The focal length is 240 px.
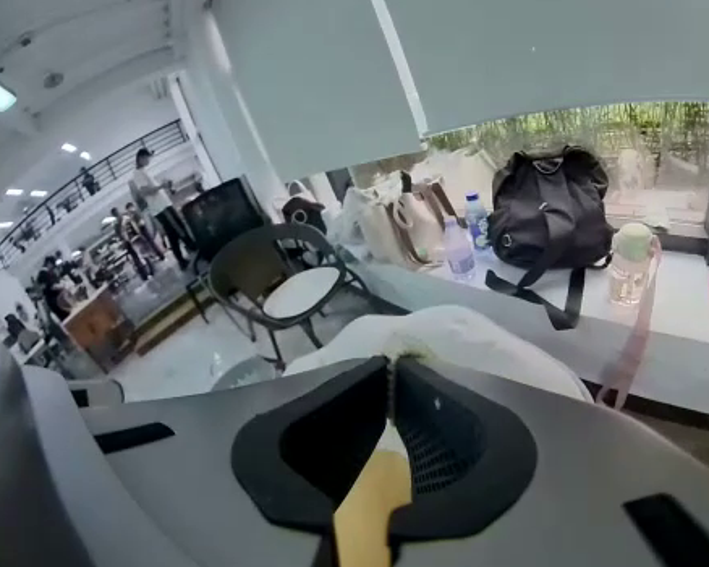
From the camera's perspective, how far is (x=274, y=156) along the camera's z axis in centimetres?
179.6

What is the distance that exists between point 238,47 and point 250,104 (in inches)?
17.55

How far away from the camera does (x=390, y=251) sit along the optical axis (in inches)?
32.68

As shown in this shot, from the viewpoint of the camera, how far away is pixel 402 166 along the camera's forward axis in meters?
1.331

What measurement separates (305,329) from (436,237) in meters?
0.559

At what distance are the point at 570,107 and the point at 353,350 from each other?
30.04 inches

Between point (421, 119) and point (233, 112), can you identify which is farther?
point (233, 112)

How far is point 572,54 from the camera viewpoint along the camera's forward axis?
22.9 cm

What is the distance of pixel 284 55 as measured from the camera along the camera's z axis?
90.6 cm

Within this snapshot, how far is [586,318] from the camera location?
392 millimetres

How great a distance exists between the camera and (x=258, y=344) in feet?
5.184

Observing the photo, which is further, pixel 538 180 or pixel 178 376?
pixel 178 376

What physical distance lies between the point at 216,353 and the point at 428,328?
5.614ft

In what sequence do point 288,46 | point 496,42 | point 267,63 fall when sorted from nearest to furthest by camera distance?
point 496,42 → point 288,46 → point 267,63

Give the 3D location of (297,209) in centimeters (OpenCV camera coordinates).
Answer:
(-34.0, -41.7, 137.1)

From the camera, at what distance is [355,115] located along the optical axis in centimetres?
82.6

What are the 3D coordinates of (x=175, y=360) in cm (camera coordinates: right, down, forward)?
(-147.9, 66.7, 184.8)

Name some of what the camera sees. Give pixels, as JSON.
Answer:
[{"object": "cream-yellow garment", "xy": [377, 498]}]
